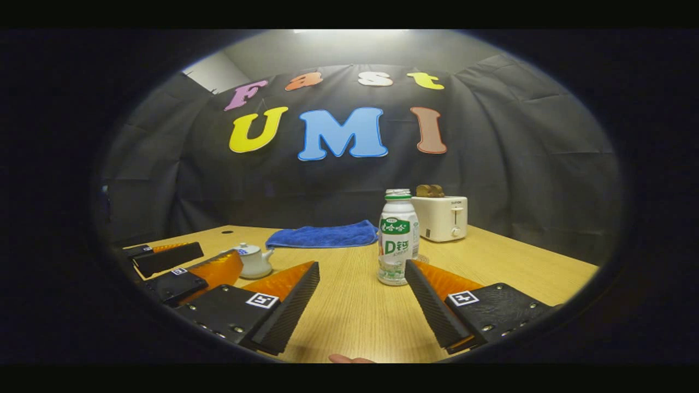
The distance from the camera to the white toaster at (442,218) comes out to 0.43 m.
The distance from the camera to the point at (349,252) comes out to 0.41 m.
The distance from the camera to the teapot at (254,260) comes out to 0.25 m.
The distance from the camera to the point at (224,160) comes out to 0.63 m.
The distance from the camera to the point at (441,129) comes out to 0.60 m.
The distance from the camera to the point at (270,185) comes out to 0.66 m.
